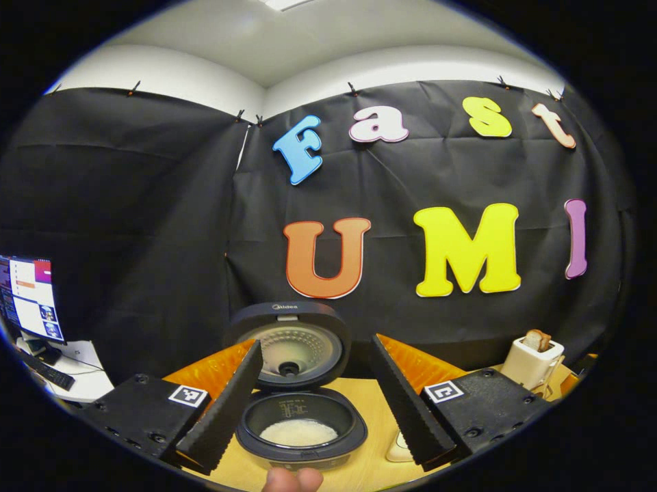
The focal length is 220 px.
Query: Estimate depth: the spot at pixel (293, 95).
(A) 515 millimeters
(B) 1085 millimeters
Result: (B) 1085 millimeters
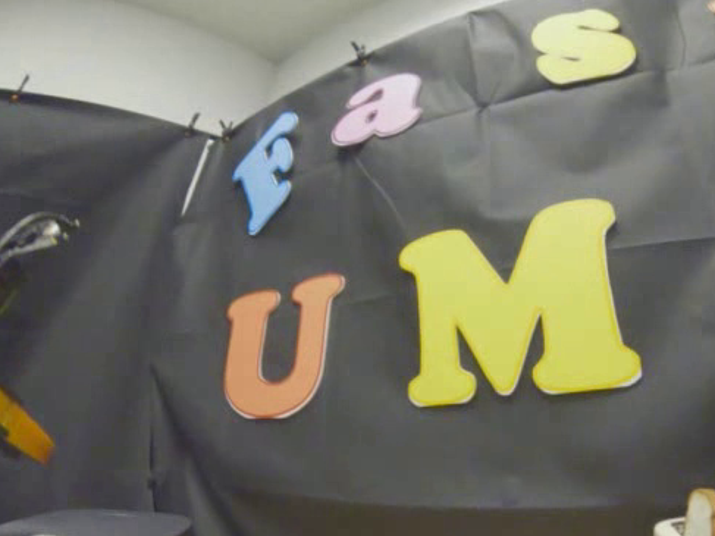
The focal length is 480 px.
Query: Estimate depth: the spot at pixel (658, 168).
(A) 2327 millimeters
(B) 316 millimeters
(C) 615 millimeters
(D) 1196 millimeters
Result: (C) 615 millimeters
